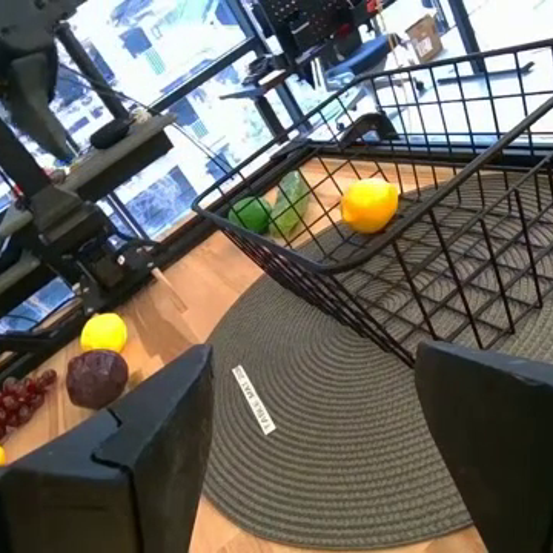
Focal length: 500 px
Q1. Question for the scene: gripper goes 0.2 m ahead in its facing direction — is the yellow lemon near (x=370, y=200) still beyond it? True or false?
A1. true

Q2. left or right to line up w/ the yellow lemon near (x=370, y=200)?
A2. right

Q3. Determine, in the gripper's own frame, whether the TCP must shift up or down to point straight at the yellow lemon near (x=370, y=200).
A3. down

